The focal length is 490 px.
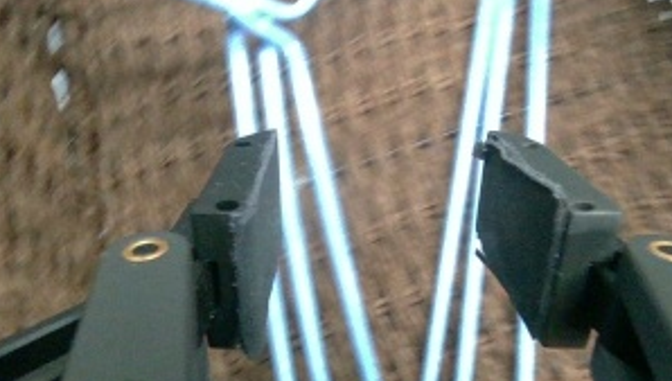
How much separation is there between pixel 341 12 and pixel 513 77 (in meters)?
0.08

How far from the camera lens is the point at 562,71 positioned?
20.7 centimetres

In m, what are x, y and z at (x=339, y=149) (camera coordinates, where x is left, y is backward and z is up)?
(-0.001, -0.189, 0.015)

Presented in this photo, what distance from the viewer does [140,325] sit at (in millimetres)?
62

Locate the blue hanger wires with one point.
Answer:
(305,102)

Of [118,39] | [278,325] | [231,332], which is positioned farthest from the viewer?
[118,39]

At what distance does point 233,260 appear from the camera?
3.18 inches

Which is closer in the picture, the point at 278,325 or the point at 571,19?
the point at 278,325

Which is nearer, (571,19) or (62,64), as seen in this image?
(62,64)

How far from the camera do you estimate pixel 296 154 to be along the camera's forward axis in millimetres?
187

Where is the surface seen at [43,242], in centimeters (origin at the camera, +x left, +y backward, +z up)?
(7.7, -13.0, -1.4)

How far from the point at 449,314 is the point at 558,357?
0.137 feet

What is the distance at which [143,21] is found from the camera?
0.651 ft

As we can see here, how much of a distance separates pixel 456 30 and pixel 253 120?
94mm

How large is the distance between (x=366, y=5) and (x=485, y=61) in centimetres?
5.5

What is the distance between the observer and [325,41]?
0.20 m

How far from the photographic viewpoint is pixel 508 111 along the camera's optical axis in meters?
0.20

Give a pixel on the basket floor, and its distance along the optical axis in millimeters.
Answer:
(41, 113), 158 millimeters

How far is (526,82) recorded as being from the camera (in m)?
0.20
